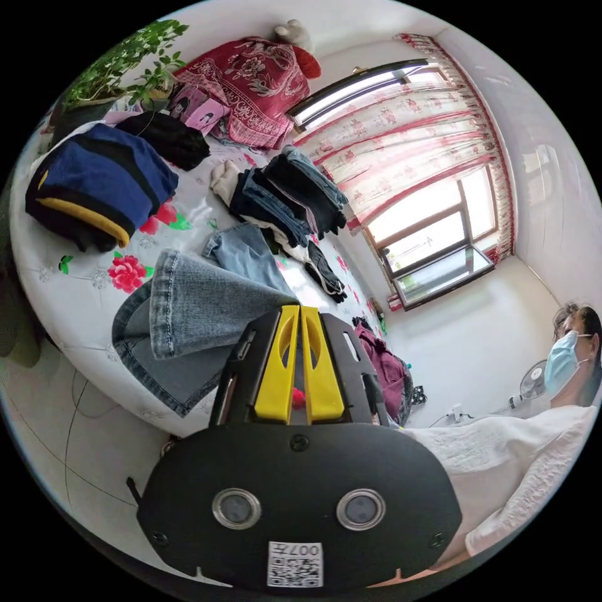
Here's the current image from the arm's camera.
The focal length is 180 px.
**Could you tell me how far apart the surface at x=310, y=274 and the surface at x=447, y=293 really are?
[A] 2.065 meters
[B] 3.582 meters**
A

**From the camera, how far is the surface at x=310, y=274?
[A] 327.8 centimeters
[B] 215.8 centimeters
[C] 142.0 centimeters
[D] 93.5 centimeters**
D

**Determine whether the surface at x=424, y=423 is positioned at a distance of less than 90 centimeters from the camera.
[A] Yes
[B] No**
B

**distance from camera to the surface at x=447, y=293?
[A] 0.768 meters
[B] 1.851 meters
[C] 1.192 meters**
B

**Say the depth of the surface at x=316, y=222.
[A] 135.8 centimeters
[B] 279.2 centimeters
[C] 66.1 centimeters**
C

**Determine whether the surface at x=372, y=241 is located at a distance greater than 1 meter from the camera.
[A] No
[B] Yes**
B

